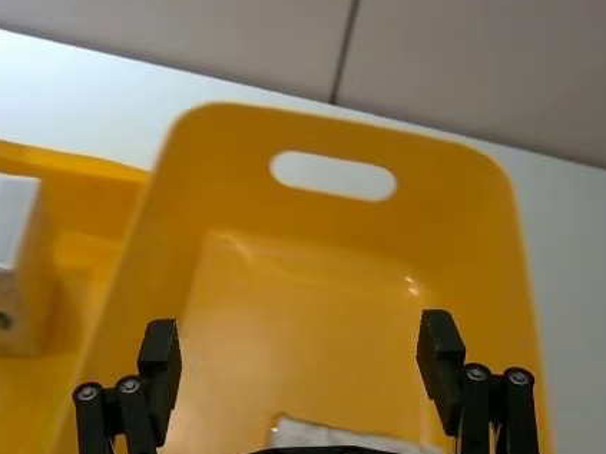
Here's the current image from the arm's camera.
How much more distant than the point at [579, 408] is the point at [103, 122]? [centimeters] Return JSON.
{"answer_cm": 7.6}
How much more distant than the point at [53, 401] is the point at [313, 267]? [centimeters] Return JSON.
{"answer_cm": 9.4}
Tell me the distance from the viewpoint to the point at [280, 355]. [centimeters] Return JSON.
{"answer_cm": 36.9}
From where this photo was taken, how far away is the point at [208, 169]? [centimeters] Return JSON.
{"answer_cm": 36.6}
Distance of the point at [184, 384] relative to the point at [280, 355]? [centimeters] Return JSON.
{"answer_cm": 6.5}
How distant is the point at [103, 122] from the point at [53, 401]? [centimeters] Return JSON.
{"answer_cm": 24.0}
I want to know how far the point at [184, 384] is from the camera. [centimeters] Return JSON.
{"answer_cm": 34.5}
